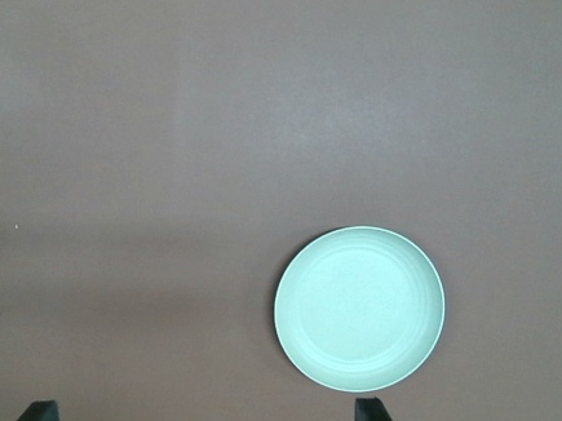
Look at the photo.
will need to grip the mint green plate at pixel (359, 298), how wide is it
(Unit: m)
approximately 0.222 m
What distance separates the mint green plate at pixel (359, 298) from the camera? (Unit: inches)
approximately 26.3 in
